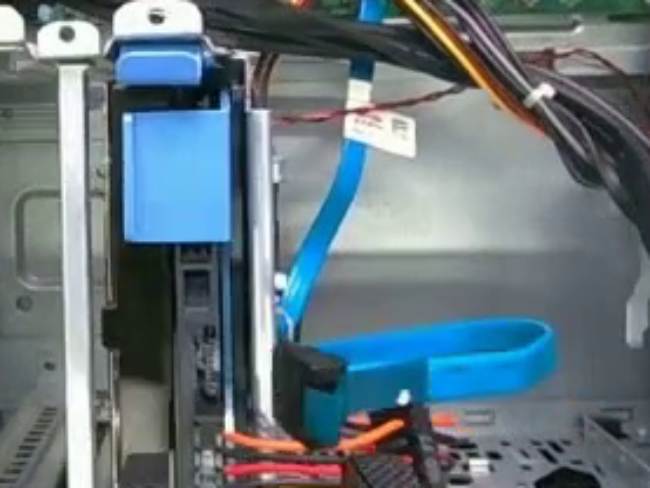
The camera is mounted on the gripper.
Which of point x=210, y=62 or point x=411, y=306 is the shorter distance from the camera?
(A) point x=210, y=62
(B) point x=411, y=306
A
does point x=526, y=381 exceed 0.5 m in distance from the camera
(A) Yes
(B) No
B
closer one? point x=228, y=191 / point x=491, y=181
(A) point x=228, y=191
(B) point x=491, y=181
A
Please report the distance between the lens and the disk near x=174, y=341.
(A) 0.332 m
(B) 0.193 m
B
